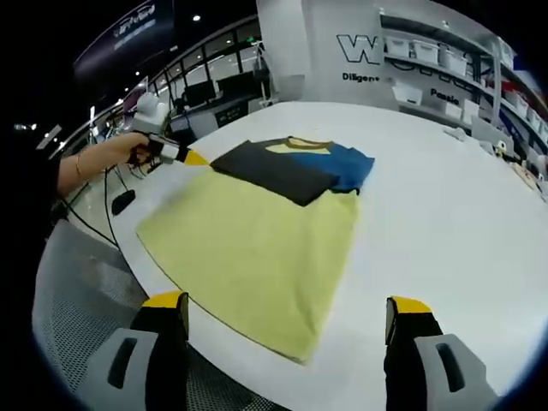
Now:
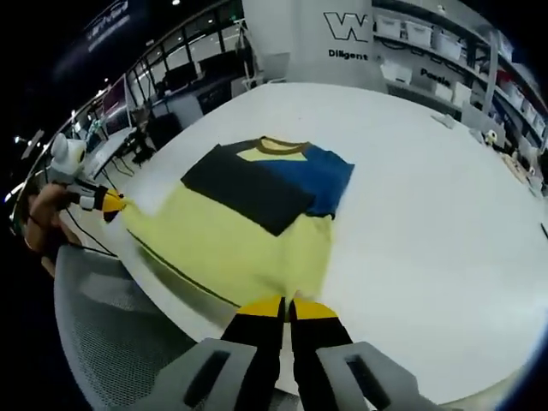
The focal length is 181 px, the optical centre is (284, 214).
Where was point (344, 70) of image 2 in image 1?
[357, 93]
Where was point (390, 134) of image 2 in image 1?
[405, 144]
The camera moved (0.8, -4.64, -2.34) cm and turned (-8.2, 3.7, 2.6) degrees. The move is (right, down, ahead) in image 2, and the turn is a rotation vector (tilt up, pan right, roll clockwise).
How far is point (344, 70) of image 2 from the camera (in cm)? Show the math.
Same point in image 1: (357, 93)
Lens distortion: too large to triangulate
Estimated depth: about 178.4 cm
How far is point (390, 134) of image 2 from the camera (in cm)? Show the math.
Same point in image 1: (405, 144)
Lens distortion: too large to triangulate
Estimated depth: about 42.0 cm
